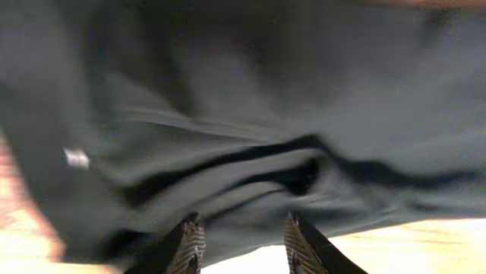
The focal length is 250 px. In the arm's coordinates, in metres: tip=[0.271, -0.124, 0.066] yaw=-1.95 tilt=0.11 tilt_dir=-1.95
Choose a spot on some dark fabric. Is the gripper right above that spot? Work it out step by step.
Dark fabric: at (247, 109)
Where the gripper would land: (230, 133)
Offset right in the image ≈ 0.010 m
Offset up in the image ≈ 0.017 m
Image right, in the arm's axes = (cos(yaw), sin(yaw)) = (cos(-1.95), sin(-1.95)) = (-0.370, -0.929)
Image up, in the arm's axes = (-sin(yaw), cos(yaw)) = (0.929, -0.370)
Move = offset right × image right + offset up × image up = 0.010 × (-0.370, -0.929) + 0.017 × (0.929, -0.370) = (0.012, -0.016) m
New position = tip + move = (0.271, -0.124) + (0.012, -0.016) = (0.283, -0.140) m
Distance to move = √(0.012² + (-0.016)²) = 0.02000 m
Lined up (within 0.02 m)? 0.02000 ≥ 0.02, so no
